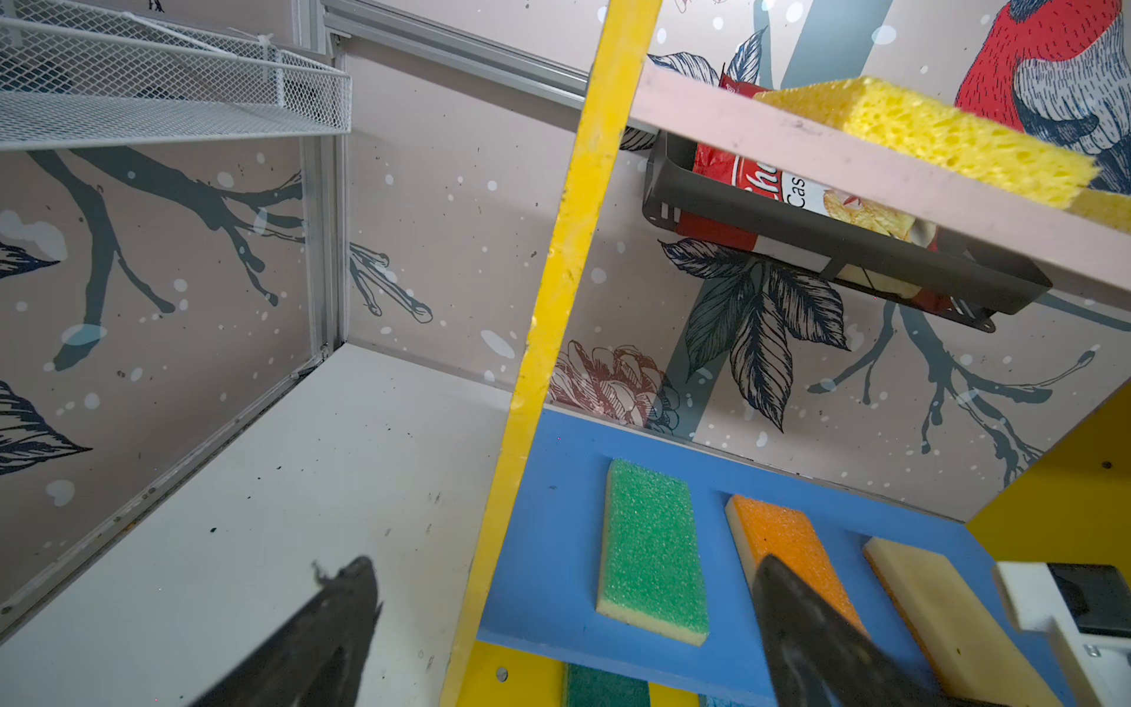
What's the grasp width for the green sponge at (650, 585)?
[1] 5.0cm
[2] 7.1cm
[2] 7.1cm

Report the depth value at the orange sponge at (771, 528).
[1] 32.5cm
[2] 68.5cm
[1] 32.5cm

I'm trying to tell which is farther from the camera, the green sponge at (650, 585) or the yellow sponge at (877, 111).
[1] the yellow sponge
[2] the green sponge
[2] the green sponge

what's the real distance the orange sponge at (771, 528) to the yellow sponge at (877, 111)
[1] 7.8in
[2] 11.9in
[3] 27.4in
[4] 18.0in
[2] 11.9in

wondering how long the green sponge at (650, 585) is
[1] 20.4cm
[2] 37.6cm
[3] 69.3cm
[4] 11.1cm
[4] 11.1cm

